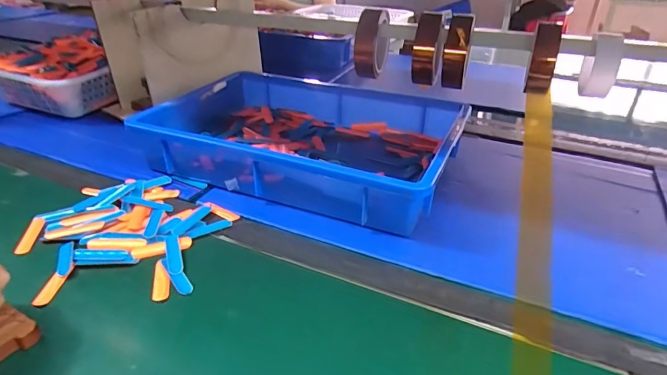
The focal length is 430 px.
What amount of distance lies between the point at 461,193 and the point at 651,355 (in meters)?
0.292

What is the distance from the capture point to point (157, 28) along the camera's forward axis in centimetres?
71.1

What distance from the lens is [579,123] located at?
2.716 ft

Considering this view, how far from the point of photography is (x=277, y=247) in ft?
1.624

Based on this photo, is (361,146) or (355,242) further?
(361,146)

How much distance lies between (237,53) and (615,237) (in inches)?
27.29

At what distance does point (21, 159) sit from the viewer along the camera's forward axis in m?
0.667

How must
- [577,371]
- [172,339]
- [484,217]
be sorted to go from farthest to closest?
[484,217], [172,339], [577,371]

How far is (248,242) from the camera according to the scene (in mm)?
500

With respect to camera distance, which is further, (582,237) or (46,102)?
(46,102)

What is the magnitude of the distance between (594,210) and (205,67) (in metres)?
0.670

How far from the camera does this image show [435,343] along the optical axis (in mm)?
387

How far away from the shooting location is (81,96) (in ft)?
2.635

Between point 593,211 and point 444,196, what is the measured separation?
18.7 centimetres

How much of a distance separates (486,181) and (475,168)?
38mm

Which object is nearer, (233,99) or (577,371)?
(577,371)

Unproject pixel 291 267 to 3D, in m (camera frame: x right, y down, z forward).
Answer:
(-0.044, 0.083, 0.451)

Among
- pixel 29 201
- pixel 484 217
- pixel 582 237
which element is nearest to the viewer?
pixel 582 237

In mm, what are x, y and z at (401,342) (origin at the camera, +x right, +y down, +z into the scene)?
(61, 138, 385)

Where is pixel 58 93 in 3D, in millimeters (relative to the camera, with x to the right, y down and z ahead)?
(-500, -171, 784)

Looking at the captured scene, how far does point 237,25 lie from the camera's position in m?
0.820

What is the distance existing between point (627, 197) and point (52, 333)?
696mm

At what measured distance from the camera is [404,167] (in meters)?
0.644
